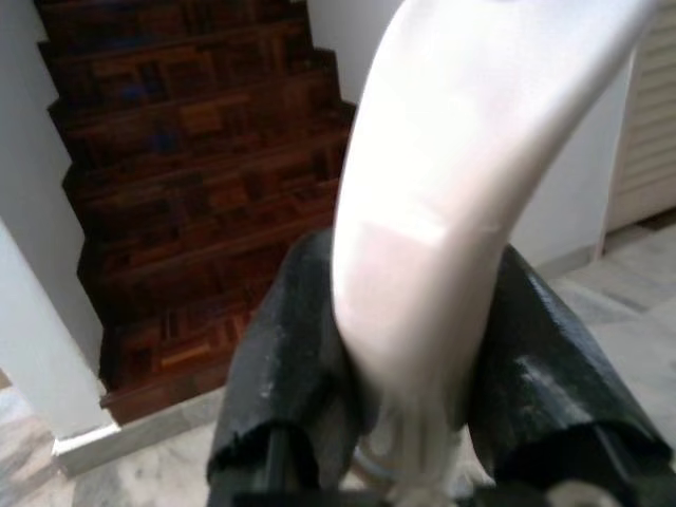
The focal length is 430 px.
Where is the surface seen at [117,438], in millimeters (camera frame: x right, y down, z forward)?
(-506, 439, 965)

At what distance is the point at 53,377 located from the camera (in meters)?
0.88

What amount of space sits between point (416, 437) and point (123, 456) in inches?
45.48

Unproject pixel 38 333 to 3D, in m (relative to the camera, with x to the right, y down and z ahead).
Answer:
(-0.593, 0.171, 0.834)

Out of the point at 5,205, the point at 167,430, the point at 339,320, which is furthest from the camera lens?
the point at 167,430

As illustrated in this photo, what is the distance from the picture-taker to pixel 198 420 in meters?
1.02

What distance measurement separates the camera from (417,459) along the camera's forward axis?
2.74 inches

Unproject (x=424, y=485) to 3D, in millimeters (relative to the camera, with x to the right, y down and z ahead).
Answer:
(14, 39, 68)

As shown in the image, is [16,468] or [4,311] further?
[16,468]

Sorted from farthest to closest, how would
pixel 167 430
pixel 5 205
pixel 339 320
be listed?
pixel 167 430 > pixel 5 205 > pixel 339 320

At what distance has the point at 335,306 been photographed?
0.06m

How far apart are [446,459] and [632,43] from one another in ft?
0.24

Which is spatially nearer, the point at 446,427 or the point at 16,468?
the point at 446,427

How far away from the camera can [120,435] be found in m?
0.97

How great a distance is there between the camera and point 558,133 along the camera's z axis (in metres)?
0.08

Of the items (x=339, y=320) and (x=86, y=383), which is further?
(x=86, y=383)

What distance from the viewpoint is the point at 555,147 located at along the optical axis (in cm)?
7.9

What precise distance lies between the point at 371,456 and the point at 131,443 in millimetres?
1118

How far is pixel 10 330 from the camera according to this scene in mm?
817

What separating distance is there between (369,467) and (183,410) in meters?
1.05

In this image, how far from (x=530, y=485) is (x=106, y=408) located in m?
1.06

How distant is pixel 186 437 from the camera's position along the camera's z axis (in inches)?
39.98

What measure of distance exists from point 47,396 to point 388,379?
1.07 meters
